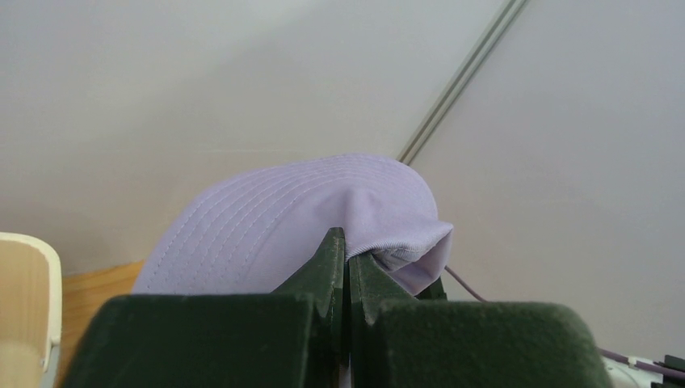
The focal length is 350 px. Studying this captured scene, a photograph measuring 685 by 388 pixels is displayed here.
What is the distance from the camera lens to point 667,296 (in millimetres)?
587

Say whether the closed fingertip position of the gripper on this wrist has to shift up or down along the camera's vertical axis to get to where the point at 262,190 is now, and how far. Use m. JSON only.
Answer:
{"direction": "up", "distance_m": 0.022}

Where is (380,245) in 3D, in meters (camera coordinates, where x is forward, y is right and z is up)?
(0.125, 0.011, -0.017)

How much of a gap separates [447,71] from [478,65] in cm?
6.9

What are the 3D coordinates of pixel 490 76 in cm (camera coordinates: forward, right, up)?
(74.1, 30.4, 25.9)

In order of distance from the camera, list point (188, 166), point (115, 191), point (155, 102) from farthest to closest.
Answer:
point (188, 166) > point (115, 191) > point (155, 102)

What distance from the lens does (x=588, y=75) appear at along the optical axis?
62.6 centimetres

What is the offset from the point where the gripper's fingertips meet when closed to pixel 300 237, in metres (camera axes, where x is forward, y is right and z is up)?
(0.014, -0.022, 0.000)

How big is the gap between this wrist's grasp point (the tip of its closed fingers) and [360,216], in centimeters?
1.2

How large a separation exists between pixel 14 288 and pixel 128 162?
0.589 feet

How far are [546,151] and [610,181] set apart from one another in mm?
120

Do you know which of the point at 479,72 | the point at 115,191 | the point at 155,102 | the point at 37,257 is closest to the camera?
the point at 37,257

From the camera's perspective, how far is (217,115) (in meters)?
0.480

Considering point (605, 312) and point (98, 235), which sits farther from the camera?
point (605, 312)

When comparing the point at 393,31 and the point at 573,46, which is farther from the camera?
the point at 573,46

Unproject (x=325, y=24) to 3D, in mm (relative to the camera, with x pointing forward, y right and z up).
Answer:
(480, -32, 239)

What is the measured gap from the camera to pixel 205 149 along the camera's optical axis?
0.509 metres

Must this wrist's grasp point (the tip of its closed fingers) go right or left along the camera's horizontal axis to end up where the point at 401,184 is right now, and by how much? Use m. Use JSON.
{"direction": "right", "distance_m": 0.030}

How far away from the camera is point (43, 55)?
318 mm

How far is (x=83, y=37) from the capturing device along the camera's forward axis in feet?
1.073

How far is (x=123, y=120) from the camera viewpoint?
40.5cm

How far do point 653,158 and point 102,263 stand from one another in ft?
3.014

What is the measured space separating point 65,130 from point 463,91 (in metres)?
0.718

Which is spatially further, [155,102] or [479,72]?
[479,72]

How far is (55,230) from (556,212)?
0.832 m

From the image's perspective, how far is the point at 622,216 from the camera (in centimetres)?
61.5

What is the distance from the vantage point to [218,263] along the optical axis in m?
0.159
